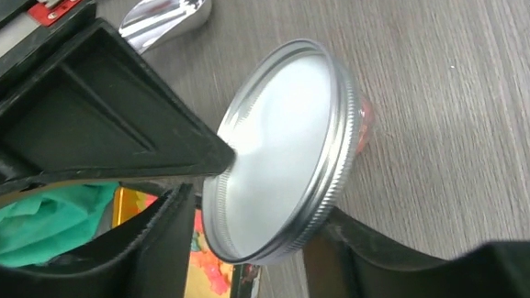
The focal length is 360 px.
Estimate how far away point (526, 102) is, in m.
0.26
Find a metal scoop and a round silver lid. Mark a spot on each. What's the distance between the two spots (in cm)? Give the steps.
Metal scoop: at (177, 6), depth: about 37.5 cm
Round silver lid: at (290, 124), depth: about 14.3 cm
Difference across the image: about 16.7 cm
Depth difference = 37.5 - 14.3 = 23.2 cm
Straight-line distance = sqrt(difference across the image^2 + depth difference^2) = sqrt(16.7^2 + 23.2^2) = 28.6 cm
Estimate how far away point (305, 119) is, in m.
0.14
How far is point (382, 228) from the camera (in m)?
0.32
